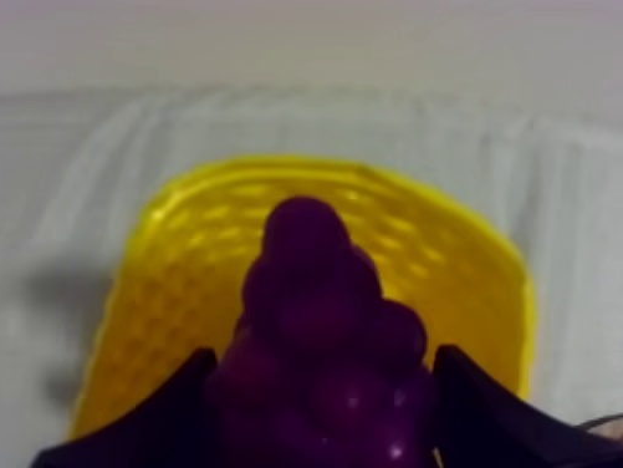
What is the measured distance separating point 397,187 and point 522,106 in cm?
20.1

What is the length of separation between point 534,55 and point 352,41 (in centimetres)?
14.2

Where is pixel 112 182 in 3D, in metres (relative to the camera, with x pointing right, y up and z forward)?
(-0.160, 0.042, 0.363)

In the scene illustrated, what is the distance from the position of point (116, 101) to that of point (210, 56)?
0.330ft

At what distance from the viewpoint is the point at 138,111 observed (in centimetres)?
38.7

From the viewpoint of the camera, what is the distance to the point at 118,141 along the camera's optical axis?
37.7cm

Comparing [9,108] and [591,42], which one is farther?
[9,108]

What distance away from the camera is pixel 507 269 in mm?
223

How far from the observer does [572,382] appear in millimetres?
304

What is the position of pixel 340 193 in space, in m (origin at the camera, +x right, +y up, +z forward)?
(0.015, 0.021, 0.251)

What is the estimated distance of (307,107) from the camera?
1.245 feet

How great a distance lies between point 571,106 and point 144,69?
36.8 centimetres

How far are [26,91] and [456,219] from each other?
1.360 ft

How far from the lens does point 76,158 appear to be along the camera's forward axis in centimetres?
37.3

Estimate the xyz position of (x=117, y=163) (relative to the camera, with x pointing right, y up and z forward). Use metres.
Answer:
(-0.159, 0.058, 0.369)

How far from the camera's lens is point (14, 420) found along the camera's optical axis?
294mm

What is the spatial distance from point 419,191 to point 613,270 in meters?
0.21

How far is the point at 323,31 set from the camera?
334mm

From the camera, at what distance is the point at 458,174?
357 millimetres
